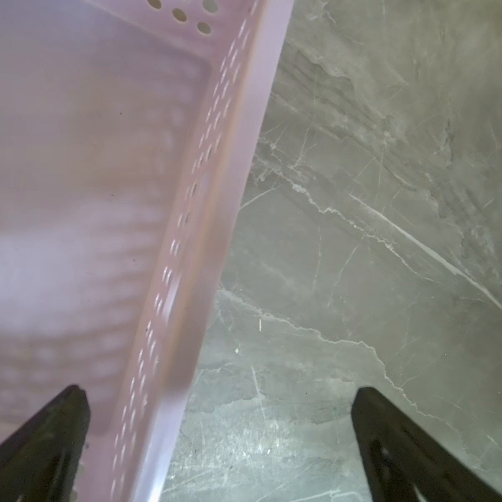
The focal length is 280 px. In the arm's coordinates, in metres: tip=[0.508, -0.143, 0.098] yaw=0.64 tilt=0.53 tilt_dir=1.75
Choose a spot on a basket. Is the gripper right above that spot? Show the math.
Basket: at (34, 140)
Spot straight below the gripper: (180, 327)
Gap right in the image: about -0.084 m
Gap up in the image: about 0.107 m
Image right, in the arm's axes = (cos(yaw), sin(yaw)) = (cos(0.64), sin(0.64)) = (0.802, 0.597)
Image up, in the arm's axes = (-sin(yaw), cos(yaw)) = (-0.597, 0.802)
Move = gap right * image right + gap up * image up = -0.084 * (0.802, 0.597) + 0.107 * (-0.597, 0.802) = (-0.131, 0.036) m
Target = tip + move = (0.508, -0.143) + (-0.131, 0.036) = (0.377, -0.107) m
Distance to move = sqrt((-0.131)^2 + 0.036^2) = 0.136 m
Lined up (within 0.02 m)? 0.136 >= 0.02, so no
